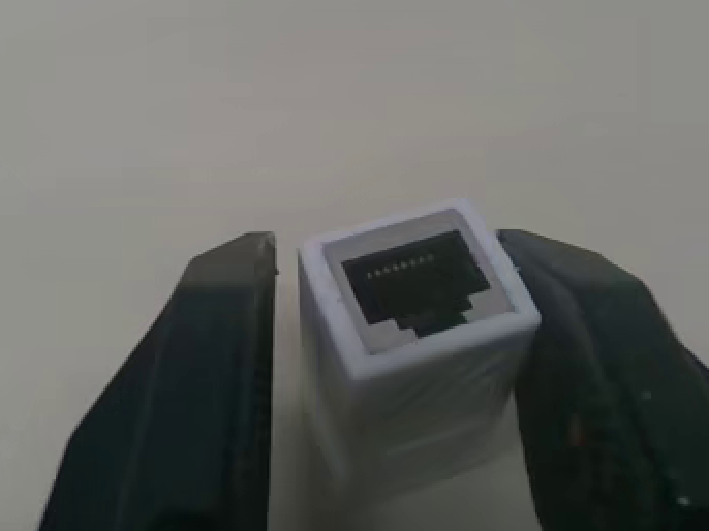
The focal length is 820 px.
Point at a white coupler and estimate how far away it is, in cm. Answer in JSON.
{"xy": [412, 348], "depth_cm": 8.1}
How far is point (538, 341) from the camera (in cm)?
8.3
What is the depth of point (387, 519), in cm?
9.1
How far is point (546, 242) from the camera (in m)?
0.09
